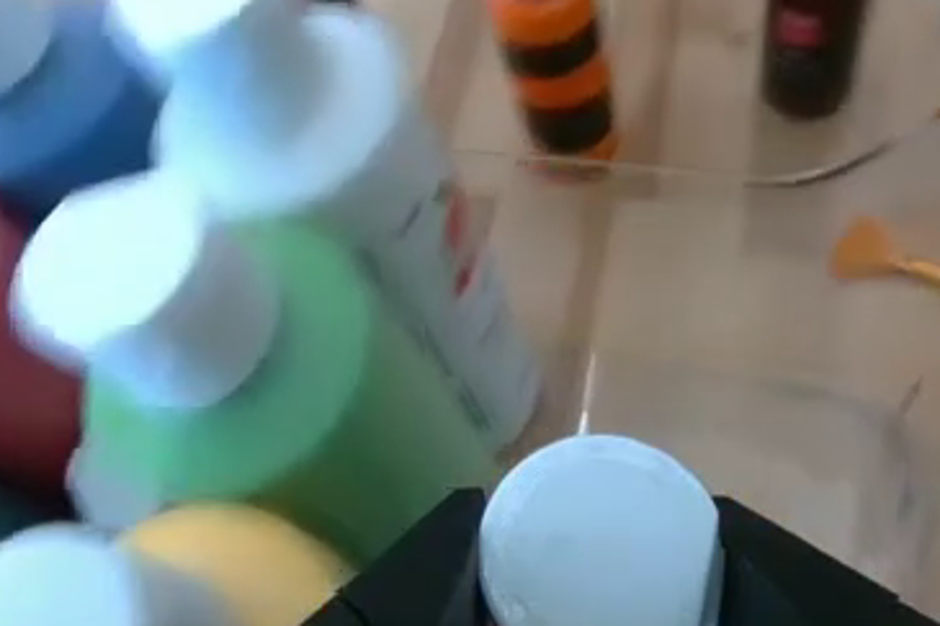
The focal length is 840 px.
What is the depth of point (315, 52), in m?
0.14
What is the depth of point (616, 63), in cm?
32.3
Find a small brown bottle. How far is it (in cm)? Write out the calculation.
Position in the image: (820, 50)
Opposite edges: (768, 10), (863, 17)
Size in the image = √((863 − 768)² + (17 − 10)²) = 95 px
True size ≈ 2.9 cm
Depth = focal length × true size ÷ size in the image = 840 × 2.9 ÷ 95 = 25.6 cm
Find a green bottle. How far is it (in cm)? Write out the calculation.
Position in the image: (269, 403)
Opposite edges: (88, 191), (332, 545)
Size in the image = √((332 − 88)² + (545 − 191)²) = 430 px
True size ≈ 6.4 cm
Depth = focal length × true size ÷ size in the image = 840 × 6.4 ÷ 430 = 12.5 cm
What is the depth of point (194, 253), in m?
0.10
